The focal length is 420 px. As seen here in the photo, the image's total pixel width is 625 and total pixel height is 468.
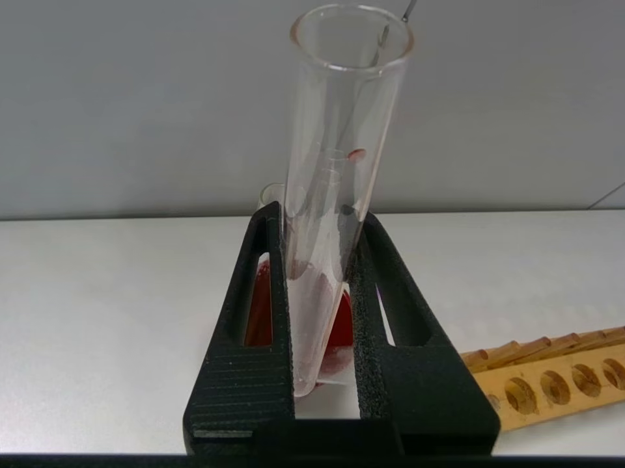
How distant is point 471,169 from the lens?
1.428 ft

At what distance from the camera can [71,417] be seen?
0.26 meters

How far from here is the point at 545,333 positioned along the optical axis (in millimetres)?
430

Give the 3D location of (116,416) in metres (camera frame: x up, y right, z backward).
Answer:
(-0.122, -0.131, -0.269)

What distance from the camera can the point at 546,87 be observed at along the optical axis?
0.36 meters

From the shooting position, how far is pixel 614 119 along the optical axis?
0.42 meters

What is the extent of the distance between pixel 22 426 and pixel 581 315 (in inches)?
19.99

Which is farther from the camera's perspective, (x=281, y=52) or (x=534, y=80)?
(x=534, y=80)

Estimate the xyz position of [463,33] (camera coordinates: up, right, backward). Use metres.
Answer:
(0.135, 0.101, -0.290)

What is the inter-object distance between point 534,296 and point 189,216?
359 millimetres

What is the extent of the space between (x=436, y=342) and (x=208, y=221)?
12.57 inches

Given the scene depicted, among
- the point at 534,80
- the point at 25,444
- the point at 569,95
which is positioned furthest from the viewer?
the point at 569,95

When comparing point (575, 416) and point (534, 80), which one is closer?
point (534, 80)

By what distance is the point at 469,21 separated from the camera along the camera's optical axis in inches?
11.12

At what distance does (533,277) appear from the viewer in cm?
47.0

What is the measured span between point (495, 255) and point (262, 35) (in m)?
0.34

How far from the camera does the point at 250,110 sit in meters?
0.30

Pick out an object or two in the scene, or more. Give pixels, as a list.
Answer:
- slim clear test tube (341, 130)
